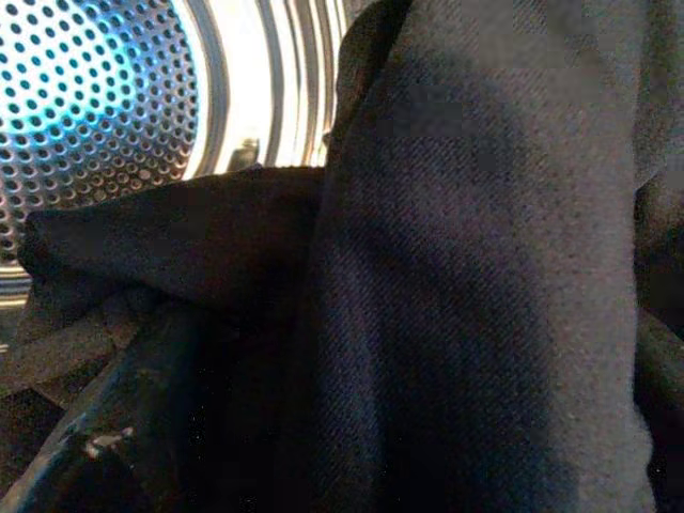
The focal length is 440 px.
How long would a straight line from the spot at pixel <125, 166> to the perforated steel drum wall seen at <96, 96> be? No need to be exact.
approx. 62 mm
In the actual world, the spot at pixel <613, 382> is how far from the spot at pixel <159, 152>? No need to be exact.
approx. 435 mm
Depth check: which is nearer the camera, the spot at pixel <257, 258> or the perforated steel drum wall seen at <96, 96>?
the spot at pixel <257, 258>
how far away is the spot at pixel <306, 148> from the camera in this shot
No need to be exact.
approx. 471 mm
I'm trying to tell which is farther from the camera, the spot at pixel <229, 332> or the spot at pixel <125, 166>.
the spot at pixel <125, 166>
Can you tell if the spot at pixel <613, 382> is closer to the camera than the spot at pixel <26, 260>?
yes
I want to know how far the spot at pixel <159, 152> is from the camera. No need to be exact.
approx. 417 mm
How far apart are the spot at pixel <26, 260> and the spot at pixel <229, 332> in real space, point to point? No need to be exact.
approx. 46 mm
